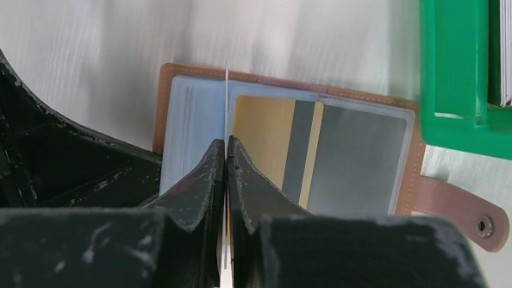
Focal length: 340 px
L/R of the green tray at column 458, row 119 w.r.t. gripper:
right
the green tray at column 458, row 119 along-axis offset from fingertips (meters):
0.01
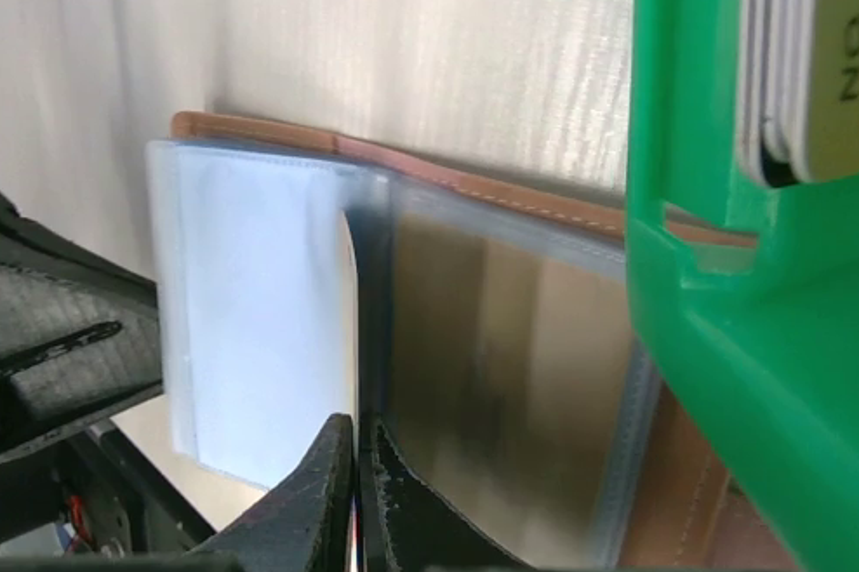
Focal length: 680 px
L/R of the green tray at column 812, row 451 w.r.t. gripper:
right
